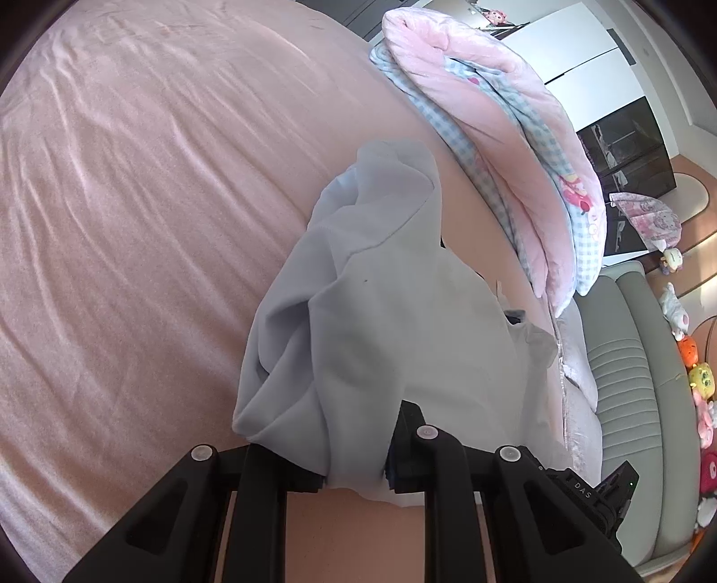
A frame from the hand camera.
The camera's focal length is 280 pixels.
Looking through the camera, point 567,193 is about 21 inches away.
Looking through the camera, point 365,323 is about 3 inches away.
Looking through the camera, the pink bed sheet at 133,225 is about 4 inches away.
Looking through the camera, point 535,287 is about 26 inches away.
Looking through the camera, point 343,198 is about 6 inches away.
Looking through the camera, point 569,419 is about 22 inches away.
